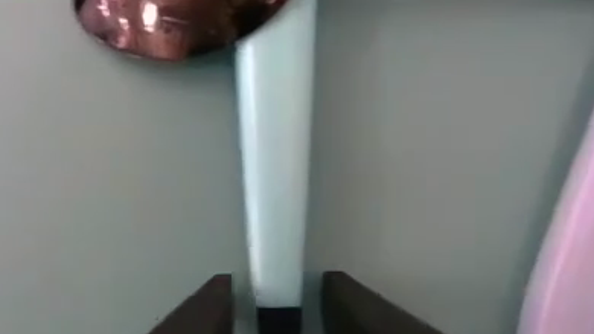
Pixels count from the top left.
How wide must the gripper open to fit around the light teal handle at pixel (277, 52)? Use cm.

1.3 cm

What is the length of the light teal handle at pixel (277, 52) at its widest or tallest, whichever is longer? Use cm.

5.6 cm

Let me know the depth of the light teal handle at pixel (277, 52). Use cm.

9.5 cm

